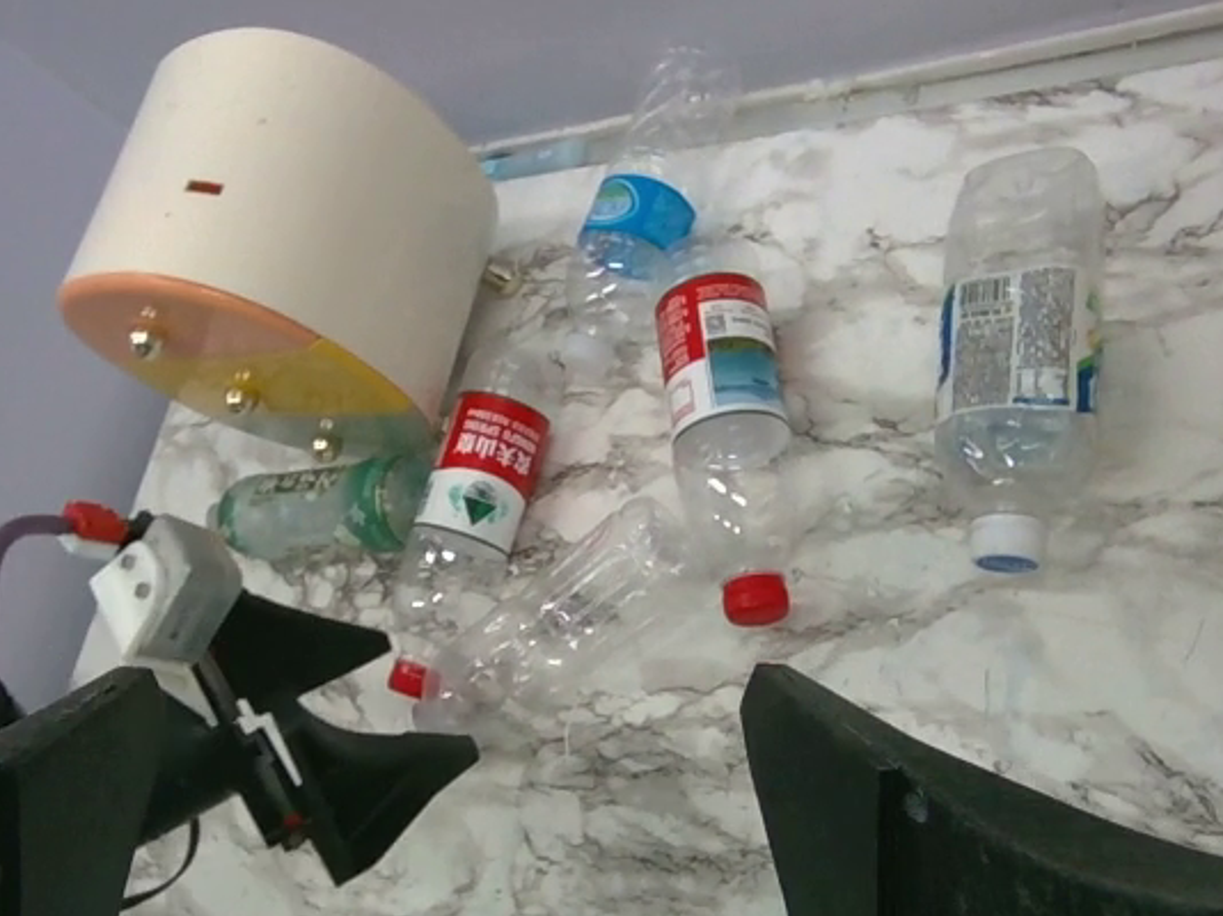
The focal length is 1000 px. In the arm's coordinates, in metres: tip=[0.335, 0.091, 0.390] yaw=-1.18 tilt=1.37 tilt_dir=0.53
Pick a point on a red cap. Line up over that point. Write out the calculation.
Red cap: at (759, 589)
Spot straight below the gripper: (979, 901)
Offset right in the image: about -0.061 m
Offset up in the image: about 0.148 m
Image right, in the arm's axes = (cos(yaw), sin(yaw)) = (cos(-1.18), sin(-1.18)) = (0.381, -0.925)
Image up, in the arm's axes = (-sin(yaw), cos(yaw)) = (0.925, 0.381)
Move = offset right * image right + offset up * image up = -0.061 * (0.381, -0.925) + 0.148 * (0.925, 0.381) = (0.114, 0.113) m
Target = tip + move = (0.335, 0.091) + (0.114, 0.113) = (0.449, 0.204) m
Length of the move = sqrt(0.114^2 + 0.113^2) = 0.161 m
Lined up already (within 0.02 m)? 0.161 >= 0.02, so no
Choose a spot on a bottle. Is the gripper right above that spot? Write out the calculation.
Bottle: at (1029, 218)
Spot straight below the gripper: (979, 901)
Offset right in the image: about 0.096 m
Offset up in the image: about 0.281 m
Image right, in the arm's axes = (cos(yaw), sin(yaw)) = (cos(-1.18), sin(-1.18)) = (0.381, -0.925)
Image up, in the arm's axes = (-sin(yaw), cos(yaw)) = (0.925, 0.381)
Move = offset right * image right + offset up * image up = 0.096 * (0.381, -0.925) + 0.281 * (0.925, 0.381) = (0.297, 0.018) m
Target = tip + move = (0.335, 0.091) + (0.297, 0.018) = (0.632, 0.109) m
Length of the move = sqrt(0.297^2 + 0.018^2) = 0.298 m
Lined up (within 0.02 m)? 0.298 >= 0.02, so no
